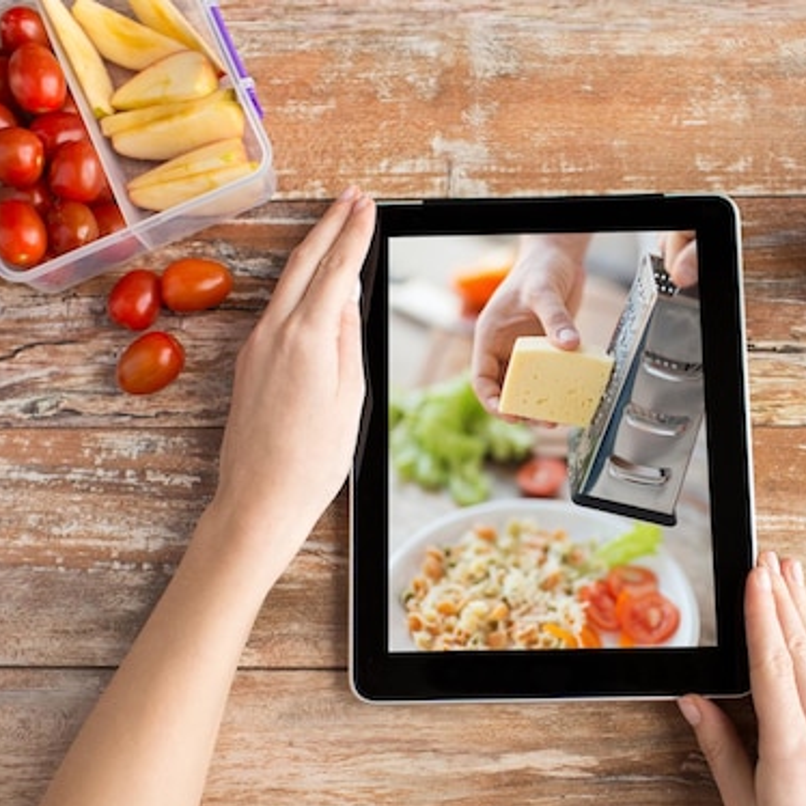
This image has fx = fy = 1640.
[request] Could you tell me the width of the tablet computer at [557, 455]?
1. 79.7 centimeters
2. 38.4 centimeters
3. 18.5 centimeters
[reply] 3
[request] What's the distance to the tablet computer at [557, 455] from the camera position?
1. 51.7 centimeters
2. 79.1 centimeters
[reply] 2
